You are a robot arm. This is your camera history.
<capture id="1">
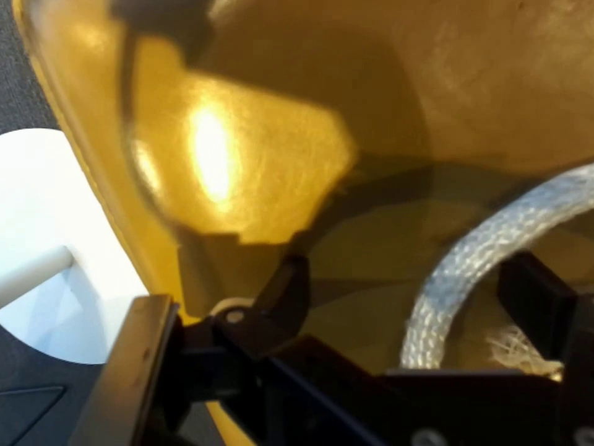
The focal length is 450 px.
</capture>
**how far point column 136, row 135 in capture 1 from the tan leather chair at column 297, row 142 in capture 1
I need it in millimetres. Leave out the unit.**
56

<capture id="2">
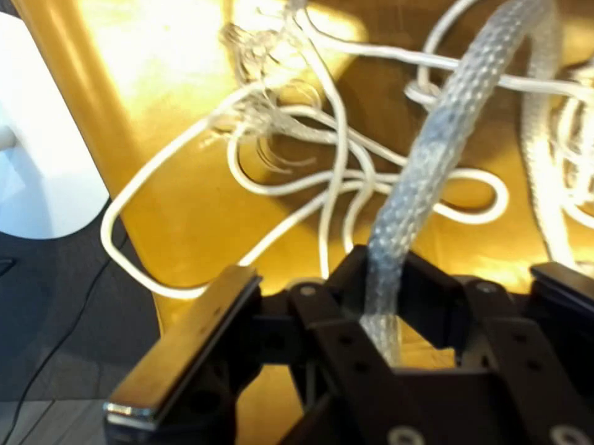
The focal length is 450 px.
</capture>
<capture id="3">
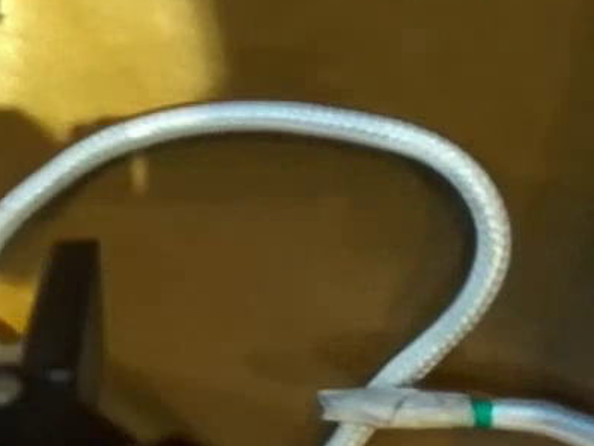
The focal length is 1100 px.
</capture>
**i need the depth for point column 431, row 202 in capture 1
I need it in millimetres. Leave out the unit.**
154

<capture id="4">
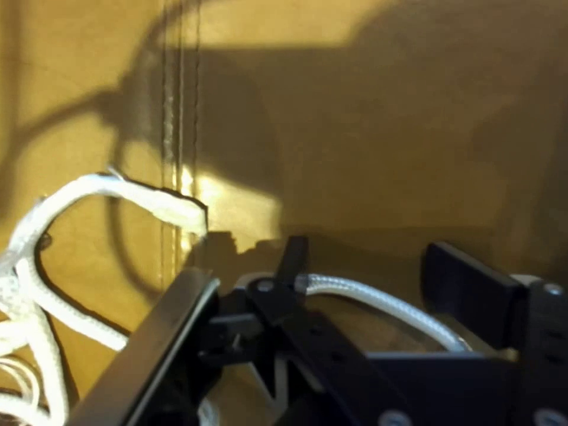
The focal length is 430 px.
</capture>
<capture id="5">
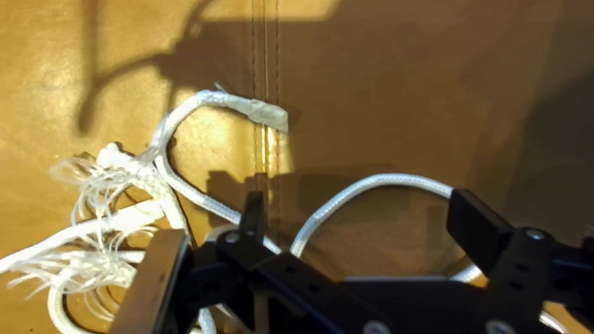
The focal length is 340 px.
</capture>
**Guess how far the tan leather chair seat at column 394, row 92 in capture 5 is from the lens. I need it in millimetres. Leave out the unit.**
170

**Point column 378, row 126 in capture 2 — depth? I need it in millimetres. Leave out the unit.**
282

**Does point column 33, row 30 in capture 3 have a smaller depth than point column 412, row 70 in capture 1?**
No

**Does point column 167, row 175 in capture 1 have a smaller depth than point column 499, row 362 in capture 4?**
No

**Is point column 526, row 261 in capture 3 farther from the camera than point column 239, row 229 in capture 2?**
No

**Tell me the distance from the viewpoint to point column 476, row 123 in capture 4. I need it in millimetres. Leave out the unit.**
155

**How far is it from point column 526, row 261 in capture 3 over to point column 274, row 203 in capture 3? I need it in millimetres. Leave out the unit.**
52

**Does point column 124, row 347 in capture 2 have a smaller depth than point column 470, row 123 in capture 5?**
No

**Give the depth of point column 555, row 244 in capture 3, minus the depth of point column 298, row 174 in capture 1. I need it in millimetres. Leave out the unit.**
66

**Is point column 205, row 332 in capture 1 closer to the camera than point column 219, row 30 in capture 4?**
Yes

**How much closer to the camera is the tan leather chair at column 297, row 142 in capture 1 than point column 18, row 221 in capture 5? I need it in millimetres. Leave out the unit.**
26

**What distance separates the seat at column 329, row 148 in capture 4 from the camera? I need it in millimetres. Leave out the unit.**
158

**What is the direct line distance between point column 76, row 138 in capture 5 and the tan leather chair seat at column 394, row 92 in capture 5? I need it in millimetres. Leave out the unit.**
164

